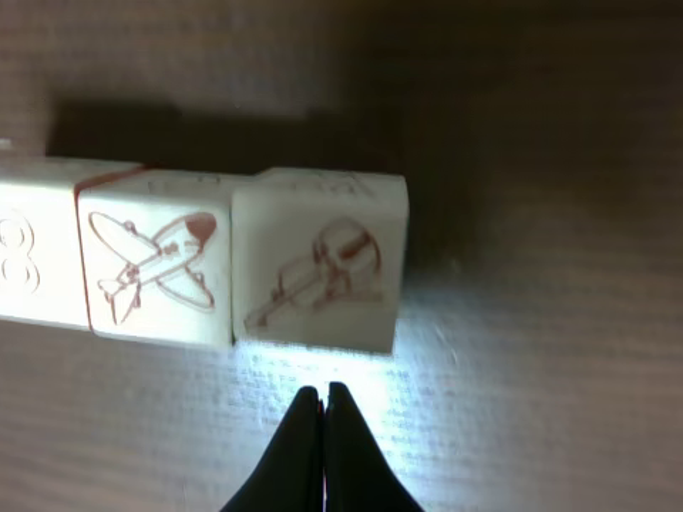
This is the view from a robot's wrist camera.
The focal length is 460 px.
(1) Let me check the distance from the point at x=522, y=424 to the point at x=249, y=50.
1) 112 millimetres
2) 165 millimetres
Solution: 1
(2) What is the depth value of the point at x=249, y=50?
1) 42 millimetres
2) 65 millimetres
3) 101 millimetres
4) 155 millimetres
Solution: 3
(3) What's the distance to the point at x=24, y=49 from the camera position?
1) 106 millimetres
2) 58 millimetres
Solution: 1
(4) What's the range from the camera to the point at x=522, y=424?
1) 80 millimetres
2) 120 millimetres
Solution: 2
(5) The point at x=336, y=151 from the point at x=369, y=29, distance?
1) 92 millimetres
2) 49 millimetres
3) 26 millimetres
Solution: 3
